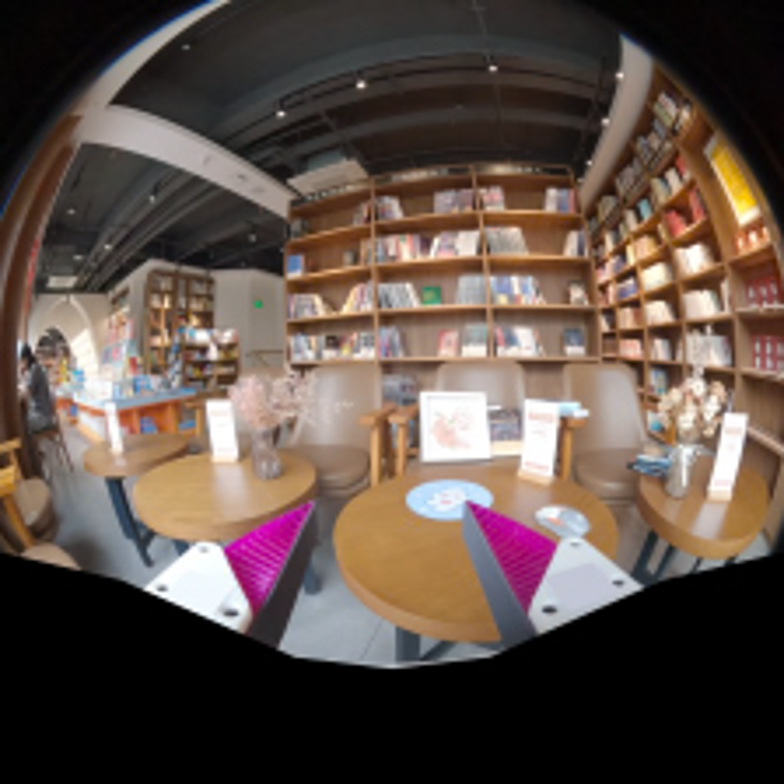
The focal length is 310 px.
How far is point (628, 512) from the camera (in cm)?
126.8
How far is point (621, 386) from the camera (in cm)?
118.1
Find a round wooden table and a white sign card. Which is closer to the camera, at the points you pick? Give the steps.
Round wooden table: at (379, 568), depth ~ 43.6 cm
White sign card: at (456, 425), depth ~ 124.9 cm
Depths: 43.6 < 124.9
Answer: round wooden table
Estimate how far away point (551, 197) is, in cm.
176.7
